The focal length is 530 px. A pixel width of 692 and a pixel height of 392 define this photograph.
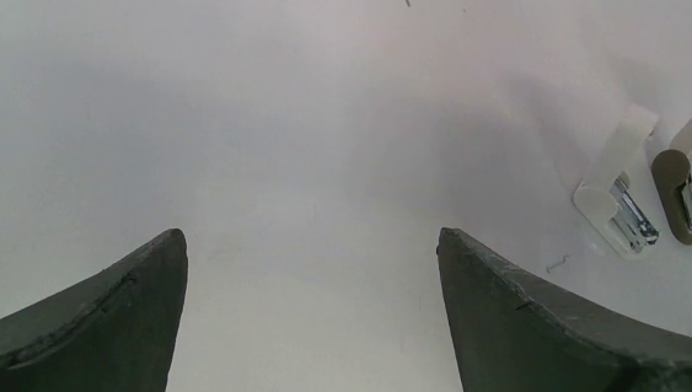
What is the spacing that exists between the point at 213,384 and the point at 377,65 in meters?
0.193

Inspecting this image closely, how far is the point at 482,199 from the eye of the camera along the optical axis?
31.3 centimetres

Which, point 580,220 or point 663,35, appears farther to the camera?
point 663,35

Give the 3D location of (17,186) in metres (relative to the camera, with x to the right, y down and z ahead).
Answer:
(-0.136, -0.004, 0.211)

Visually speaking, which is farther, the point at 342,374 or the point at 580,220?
the point at 580,220

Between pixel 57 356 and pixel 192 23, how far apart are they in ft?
0.741

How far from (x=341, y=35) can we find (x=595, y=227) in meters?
0.202

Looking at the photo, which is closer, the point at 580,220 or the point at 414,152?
the point at 414,152

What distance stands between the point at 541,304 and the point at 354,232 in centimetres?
18.1

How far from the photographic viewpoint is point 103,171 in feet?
0.746

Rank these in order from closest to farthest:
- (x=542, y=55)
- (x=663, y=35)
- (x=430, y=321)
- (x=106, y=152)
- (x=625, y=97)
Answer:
(x=106, y=152)
(x=430, y=321)
(x=542, y=55)
(x=625, y=97)
(x=663, y=35)

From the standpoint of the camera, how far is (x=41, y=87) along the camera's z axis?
8.89 inches

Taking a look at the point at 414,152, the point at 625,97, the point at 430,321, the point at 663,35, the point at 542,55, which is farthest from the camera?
the point at 663,35

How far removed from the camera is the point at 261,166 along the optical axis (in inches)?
10.22

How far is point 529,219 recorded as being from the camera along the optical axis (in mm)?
324

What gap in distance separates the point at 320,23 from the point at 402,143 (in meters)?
0.083

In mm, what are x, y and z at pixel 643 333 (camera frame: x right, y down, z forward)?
(44, 20, 80)

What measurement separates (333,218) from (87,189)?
0.378 feet

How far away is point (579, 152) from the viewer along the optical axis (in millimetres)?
360

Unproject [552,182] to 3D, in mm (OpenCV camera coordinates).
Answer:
(130, -9, 342)

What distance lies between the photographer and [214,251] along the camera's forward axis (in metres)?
0.238

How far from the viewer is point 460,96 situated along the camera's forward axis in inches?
13.00

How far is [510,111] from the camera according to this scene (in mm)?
344
